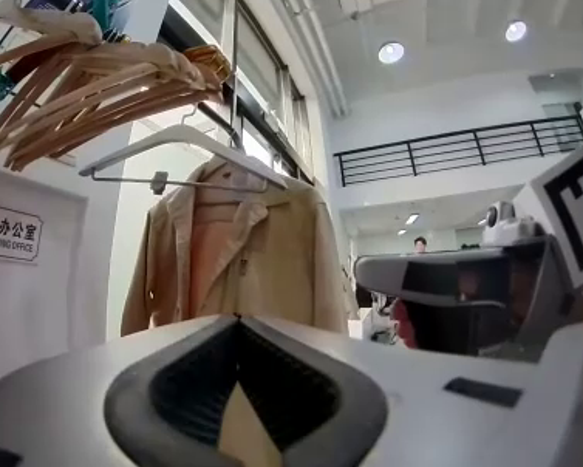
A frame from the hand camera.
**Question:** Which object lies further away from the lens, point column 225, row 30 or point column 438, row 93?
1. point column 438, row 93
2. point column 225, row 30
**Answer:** 1

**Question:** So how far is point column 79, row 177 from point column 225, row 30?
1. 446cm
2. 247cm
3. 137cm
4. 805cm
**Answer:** 2

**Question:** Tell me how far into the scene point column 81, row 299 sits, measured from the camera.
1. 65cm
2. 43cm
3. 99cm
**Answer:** 2

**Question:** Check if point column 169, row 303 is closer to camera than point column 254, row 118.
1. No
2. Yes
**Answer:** 2

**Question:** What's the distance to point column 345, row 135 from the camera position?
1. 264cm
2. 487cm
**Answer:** 2

